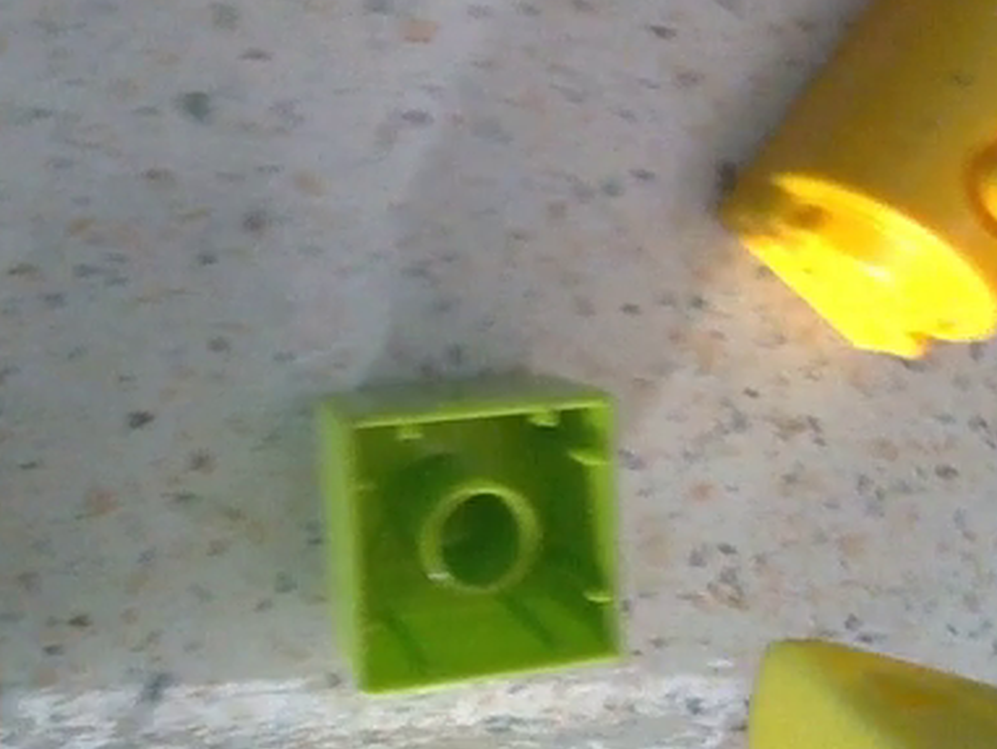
Prompt: For a vector drawn from the yellow round lego at [948, 139] to the lime green lego at [473, 531] in image coordinates, does its horizontal component point left or right?
Response: Left

Prompt: Shove the lime green lego at [473, 531] toward the yellow round lego at [948, 139]: does it go right or left in this picture?
Response: Right

Prompt: Using top-left origin pixel coordinates, which of the yellow round lego at [948, 139] or the lime green lego at [473, 531] has the minimum vertical coordinate?
Response: The yellow round lego

Prompt: With y measured upward from the image's bottom edge, is the y of the yellow round lego at [948, 139] greater than the y of the lime green lego at [473, 531]?
Response: Yes

